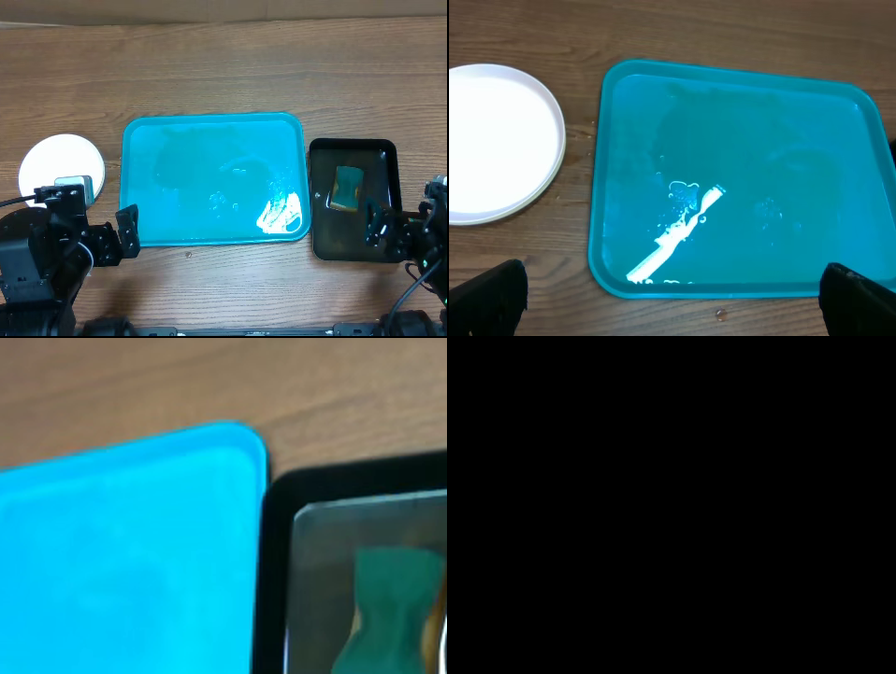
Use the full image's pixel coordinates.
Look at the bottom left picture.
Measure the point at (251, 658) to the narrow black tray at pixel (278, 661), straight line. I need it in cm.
I get 2.3 cm.
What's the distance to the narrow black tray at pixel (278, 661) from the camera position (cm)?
It's 34.3 cm away.
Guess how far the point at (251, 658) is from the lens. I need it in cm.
Roughly 32.9 cm.
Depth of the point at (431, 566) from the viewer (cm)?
About 31.1 cm from the camera.
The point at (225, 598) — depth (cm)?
39.3 cm from the camera.
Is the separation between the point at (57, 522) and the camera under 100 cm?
yep
